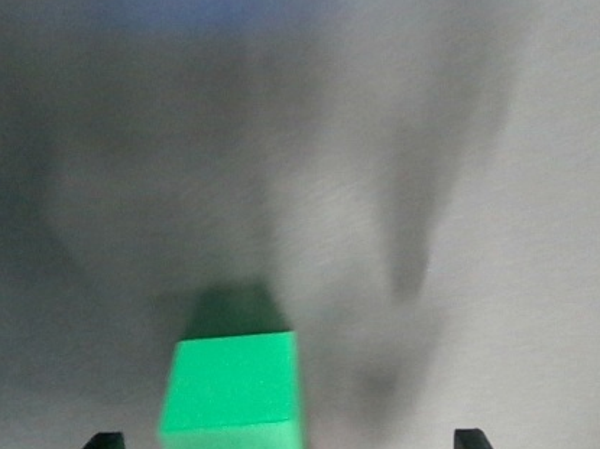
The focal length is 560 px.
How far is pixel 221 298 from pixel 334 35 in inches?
3.16

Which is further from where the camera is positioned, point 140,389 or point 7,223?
point 140,389

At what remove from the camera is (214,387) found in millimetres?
150

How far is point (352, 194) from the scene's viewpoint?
5.86 inches

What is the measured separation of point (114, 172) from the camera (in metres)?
0.14

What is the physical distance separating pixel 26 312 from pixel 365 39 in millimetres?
120

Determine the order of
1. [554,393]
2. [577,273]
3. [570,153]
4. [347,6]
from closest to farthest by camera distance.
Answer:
[347,6], [570,153], [577,273], [554,393]

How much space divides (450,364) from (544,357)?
3.3 centimetres

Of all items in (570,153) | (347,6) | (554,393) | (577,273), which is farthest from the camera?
(554,393)

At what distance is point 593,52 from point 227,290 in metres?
0.11

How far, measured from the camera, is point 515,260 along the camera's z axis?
0.16m

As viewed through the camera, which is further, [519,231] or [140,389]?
[140,389]

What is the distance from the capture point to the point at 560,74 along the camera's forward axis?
0.440 ft

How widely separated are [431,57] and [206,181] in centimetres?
6.3

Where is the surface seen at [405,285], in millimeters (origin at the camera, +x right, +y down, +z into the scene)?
(32, 18, 166)

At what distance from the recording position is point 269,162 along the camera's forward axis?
0.468 ft

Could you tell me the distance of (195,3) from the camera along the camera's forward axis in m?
0.12

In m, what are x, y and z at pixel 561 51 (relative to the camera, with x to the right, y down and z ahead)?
(0.062, -0.041, 0.131)

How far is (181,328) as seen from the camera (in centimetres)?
17.0

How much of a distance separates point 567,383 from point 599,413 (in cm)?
2.6

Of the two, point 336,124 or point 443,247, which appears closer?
point 336,124

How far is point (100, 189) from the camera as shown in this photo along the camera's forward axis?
14.4cm

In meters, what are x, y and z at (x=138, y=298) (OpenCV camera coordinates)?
(-0.047, 0.021, 0.163)
